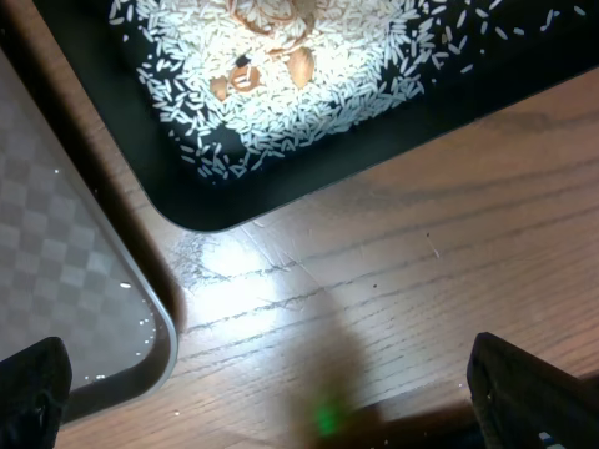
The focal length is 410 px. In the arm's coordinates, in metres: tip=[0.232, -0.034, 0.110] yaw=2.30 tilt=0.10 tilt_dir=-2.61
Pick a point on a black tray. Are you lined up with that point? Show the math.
Black tray: pixel (529, 62)
Going straight down, the gripper lands at: (257, 212)
Error right in the picture ≈ 0.121 m
Error up in the picture ≈ 0.073 m
Picture right, in the arm's axes = (cos(yaw), sin(yaw)) = (cos(2.30), sin(2.30)) = (-0.666, 0.746)
Picture up, in the arm's axes = (-sin(yaw), cos(yaw)) = (-0.746, -0.666)
Move = error right * picture right + error up * picture up = 0.121 * (-0.666, 0.746) + 0.073 * (-0.746, -0.666) = (-0.135, 0.042) m
Goal = tip + move = (0.232, -0.034) + (-0.135, 0.042) = (0.097, 0.008) m
Length of the move = sqrt((-0.135)^2 + 0.042^2) = 0.141 m
Lined up (within 0.02 m)? 0.141 >= 0.02, so no
